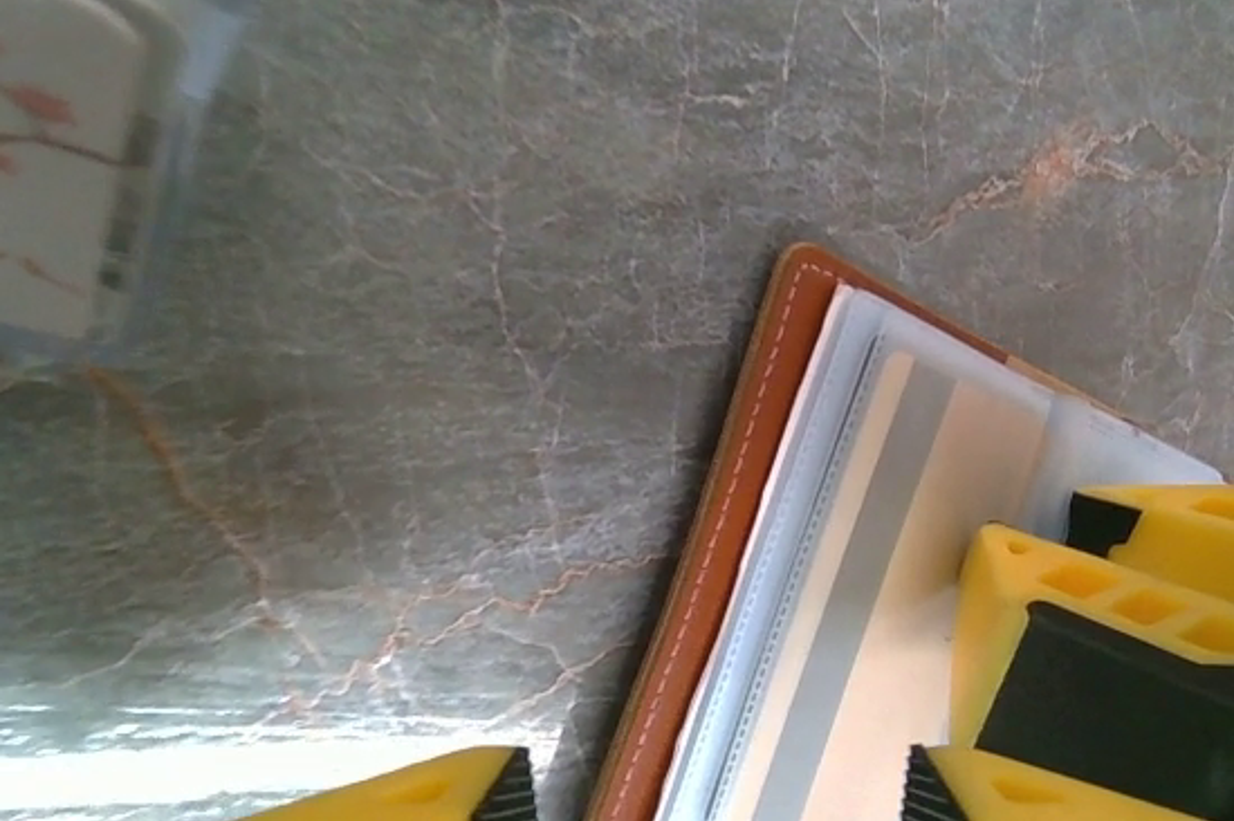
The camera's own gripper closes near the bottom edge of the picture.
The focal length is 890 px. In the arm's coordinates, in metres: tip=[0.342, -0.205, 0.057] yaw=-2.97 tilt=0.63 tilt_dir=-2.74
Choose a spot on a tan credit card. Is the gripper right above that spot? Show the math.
Tan credit card: pixel (898, 595)
Spot straight below the gripper: (542, 621)
Error right in the picture ≈ 0.063 m
Error up in the picture ≈ -0.011 m (measured parallel to the ground, though from here the point appears above the landing spot)
Picture right, in the arm's axes = (cos(yaw), sin(yaw)) = (cos(-2.97), sin(-2.97)) = (-0.985, -0.171)
Picture up, in the arm's axes = (-sin(yaw), cos(yaw)) = (0.171, -0.985)
Move = error right · picture right + error up · picture up = 0.063 · (-0.985, -0.171) + (-0.011) · (0.171, -0.985) = (-0.064, 0.000) m
Target = tip + move = (0.342, -0.205) + (-0.064, 0.000) = (0.278, -0.205) m
Length of the move = √((-0.064)² + 0.000²) = 0.064 m
Lined up (within 0.02 m)? 0.064 ≥ 0.02, so no
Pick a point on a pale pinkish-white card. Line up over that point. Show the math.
Pale pinkish-white card: pixel (57, 167)
Spot straight below the gripper: (542, 621)
Error right in the picture ≈ -0.046 m
Error up in the picture ≈ 0.065 m
Picture right, in the arm's axes = (cos(yaw), sin(yaw)) = (cos(-2.97), sin(-2.97)) = (-0.985, -0.171)
Picture up, in the arm's axes = (-sin(yaw), cos(yaw)) = (0.171, -0.985)
Move = error right · picture right + error up · picture up = -0.046 · (-0.985, -0.171) + 0.065 · (0.171, -0.985) = (0.056, -0.056) m
Target = tip + move = (0.342, -0.205) + (0.056, -0.056) = (0.398, -0.261) m
Length of the move = √(0.056² + (-0.056)²) = 0.079 m
Lined up before moving (within 0.02 m)? 0.079 ≥ 0.02, so no
